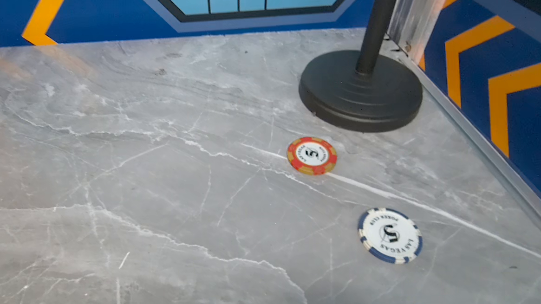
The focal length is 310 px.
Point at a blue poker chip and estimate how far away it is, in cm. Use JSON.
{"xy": [390, 235], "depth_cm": 20.8}
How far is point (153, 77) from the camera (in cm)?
33.8
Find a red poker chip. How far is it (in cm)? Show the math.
Location: (309, 152)
Opposite edges: (287, 156), (337, 156)
Span in the image = 337 − 287 = 50 px
Real span ≈ 4.1 cm
Depth = focal length × real span / span in the image = 310 × 4.1 / 50 = 25.4 cm
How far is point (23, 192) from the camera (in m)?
0.24
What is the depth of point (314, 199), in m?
0.23
